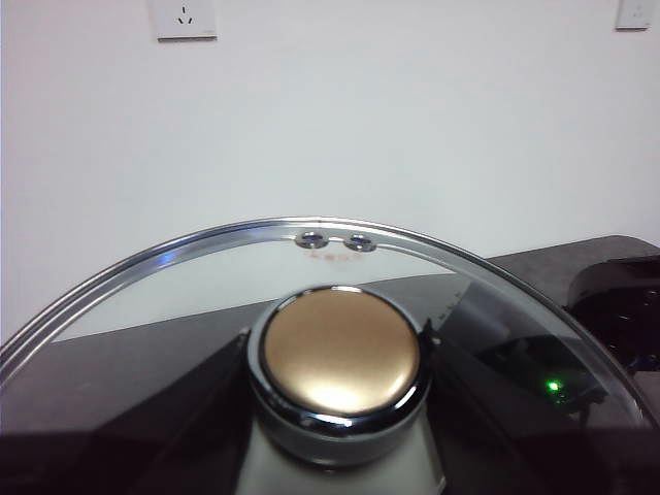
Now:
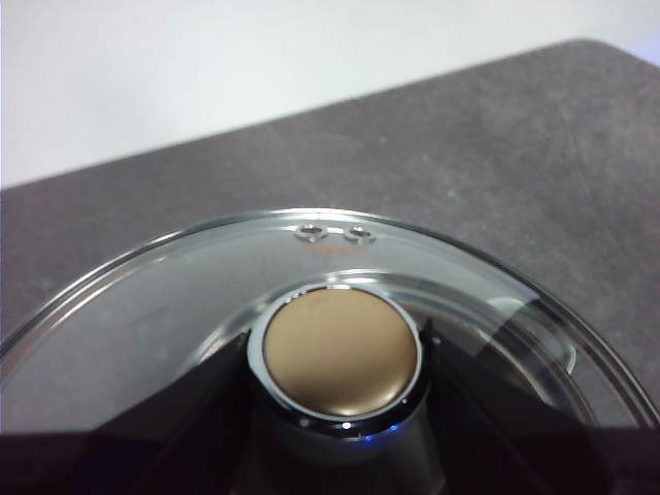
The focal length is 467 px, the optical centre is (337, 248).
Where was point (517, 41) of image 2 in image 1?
[561, 235]
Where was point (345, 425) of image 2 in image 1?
moved
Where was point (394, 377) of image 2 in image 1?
moved
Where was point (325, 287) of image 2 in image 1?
moved
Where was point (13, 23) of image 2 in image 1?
[215, 206]
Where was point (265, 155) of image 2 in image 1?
hidden
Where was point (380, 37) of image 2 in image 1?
[449, 226]
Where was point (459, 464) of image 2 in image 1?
on the gripper
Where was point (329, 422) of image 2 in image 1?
moved
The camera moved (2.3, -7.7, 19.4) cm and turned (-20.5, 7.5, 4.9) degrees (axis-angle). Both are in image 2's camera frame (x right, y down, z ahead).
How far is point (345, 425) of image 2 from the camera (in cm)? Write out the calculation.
In image 1: it moved, so can't triangulate
Depth ~ 9.3 cm
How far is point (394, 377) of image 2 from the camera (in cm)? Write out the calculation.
In image 1: it moved, so can't triangulate
Depth ~ 10.0 cm
